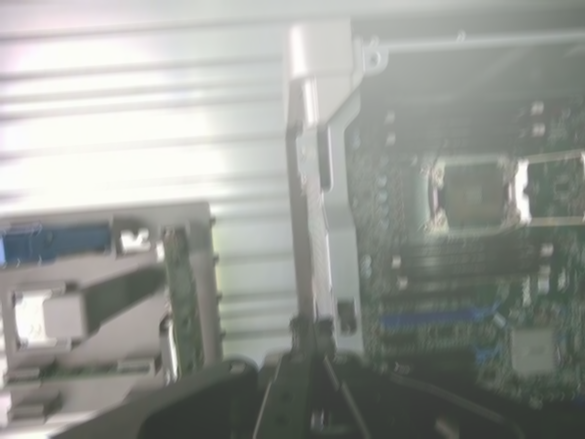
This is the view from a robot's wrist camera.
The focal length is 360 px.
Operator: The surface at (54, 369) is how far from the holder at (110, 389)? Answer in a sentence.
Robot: A string stretched from the holder at (110, 389) to the surface at (54, 369) would measure 5.8 cm.
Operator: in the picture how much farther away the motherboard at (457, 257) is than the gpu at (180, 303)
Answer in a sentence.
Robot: Measured from the camera, the motherboard at (457, 257) sits behind the gpu at (180, 303) by 5.0 cm.
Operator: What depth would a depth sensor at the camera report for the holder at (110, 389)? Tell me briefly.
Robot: The scene depth at the holder at (110, 389) is 36.7 cm.
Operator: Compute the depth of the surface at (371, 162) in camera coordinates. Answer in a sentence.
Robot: The camera sees the surface at (371, 162) at a depth of 35.2 cm.
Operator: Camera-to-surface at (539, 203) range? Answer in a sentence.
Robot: The z-distance from the camera to the surface at (539, 203) is 35.6 cm.
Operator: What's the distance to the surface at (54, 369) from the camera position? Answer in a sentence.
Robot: From where the picture was taken, the surface at (54, 369) is about 35.5 cm away.
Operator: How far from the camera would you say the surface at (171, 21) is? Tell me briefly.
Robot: The surface at (171, 21) sits 35.9 cm from the camera.
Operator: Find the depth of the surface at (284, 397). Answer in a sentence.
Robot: The surface at (284, 397) has a depth from the camera of 8.6 cm.
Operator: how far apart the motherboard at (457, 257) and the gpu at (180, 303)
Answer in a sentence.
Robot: The segment joining the motherboard at (457, 257) and the gpu at (180, 303) has a length of 26.4 cm.
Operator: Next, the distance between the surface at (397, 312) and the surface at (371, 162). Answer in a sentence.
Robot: A string stretched from the surface at (397, 312) to the surface at (371, 162) would measure 14.9 cm.
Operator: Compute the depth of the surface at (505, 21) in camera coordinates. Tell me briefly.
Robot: The surface at (505, 21) is at a depth of 20.4 cm.
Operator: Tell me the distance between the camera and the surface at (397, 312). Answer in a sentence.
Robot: The estimated depth of the surface at (397, 312) from the camera is 35.5 cm.
